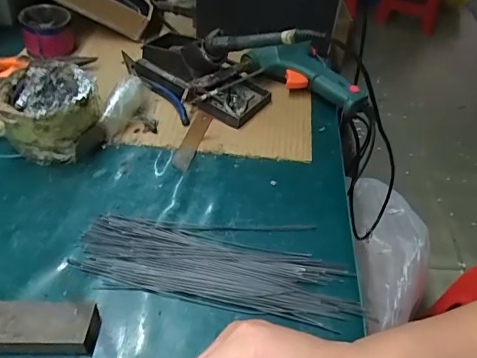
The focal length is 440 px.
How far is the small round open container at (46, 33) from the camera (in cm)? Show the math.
Edge pixels: (22, 30), (73, 30)
True size ≈ 6.6 cm
Size in pixels = 73 - 22 = 51 px
Depth = focal length · true size / size in pixels = 440 · 6.6 / 51 = 56.9 cm
